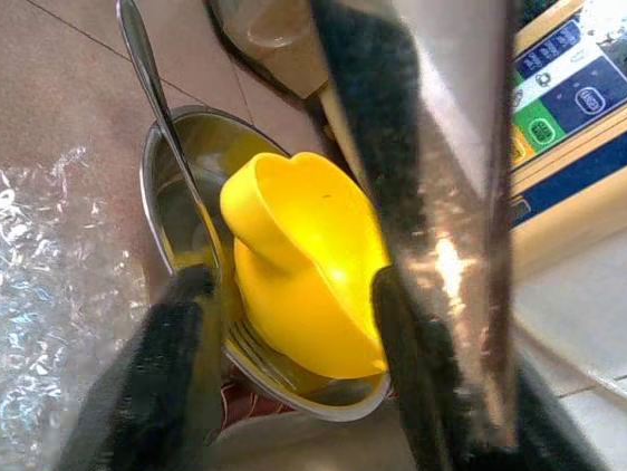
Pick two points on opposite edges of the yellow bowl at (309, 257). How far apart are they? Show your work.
True size ≈ 10.0 cm
Edges: (287, 158), (336, 377)
Size in the image = √((336 − 287)² + (377 − 158)²) = 224 px
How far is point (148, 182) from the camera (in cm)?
15.7
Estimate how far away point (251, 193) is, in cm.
16.5
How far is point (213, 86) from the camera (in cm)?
32.0
